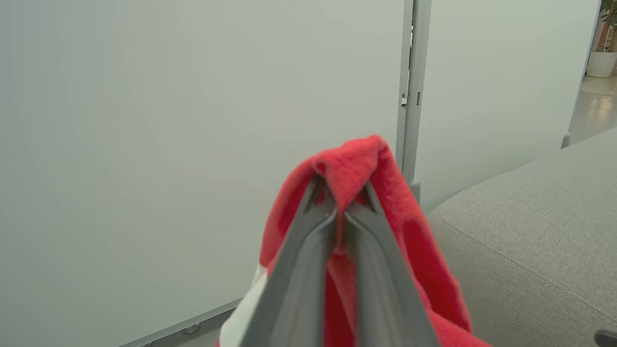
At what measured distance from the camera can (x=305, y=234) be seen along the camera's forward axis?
0.243ft

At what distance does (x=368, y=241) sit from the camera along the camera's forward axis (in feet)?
0.242

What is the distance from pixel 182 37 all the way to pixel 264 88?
0.528 feet

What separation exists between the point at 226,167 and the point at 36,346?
0.445 meters

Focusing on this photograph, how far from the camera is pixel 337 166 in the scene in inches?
3.37

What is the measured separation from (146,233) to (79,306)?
170 mm

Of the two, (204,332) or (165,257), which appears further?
(204,332)

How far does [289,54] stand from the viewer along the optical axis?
0.570m

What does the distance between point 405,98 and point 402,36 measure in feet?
0.505

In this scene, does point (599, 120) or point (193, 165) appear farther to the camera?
point (599, 120)

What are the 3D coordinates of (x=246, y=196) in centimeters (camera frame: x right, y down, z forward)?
(-12.4, 4.5, 63.9)

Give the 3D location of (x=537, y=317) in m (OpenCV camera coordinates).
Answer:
(0.304, 0.193, 0.389)

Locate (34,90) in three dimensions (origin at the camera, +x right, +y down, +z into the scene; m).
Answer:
(-0.373, -0.112, 0.421)

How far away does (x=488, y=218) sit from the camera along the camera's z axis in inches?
19.70

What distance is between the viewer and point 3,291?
0.499m

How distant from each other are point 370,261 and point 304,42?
573 millimetres

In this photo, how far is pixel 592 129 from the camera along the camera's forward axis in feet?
7.485

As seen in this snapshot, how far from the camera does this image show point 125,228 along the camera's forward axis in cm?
55.3

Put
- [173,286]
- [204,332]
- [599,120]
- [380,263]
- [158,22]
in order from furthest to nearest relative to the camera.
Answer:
[599,120], [204,332], [173,286], [158,22], [380,263]

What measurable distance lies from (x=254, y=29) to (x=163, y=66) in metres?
0.162

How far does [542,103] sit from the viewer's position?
3.510 feet

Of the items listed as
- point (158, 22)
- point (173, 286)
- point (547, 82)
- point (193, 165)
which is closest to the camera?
point (158, 22)
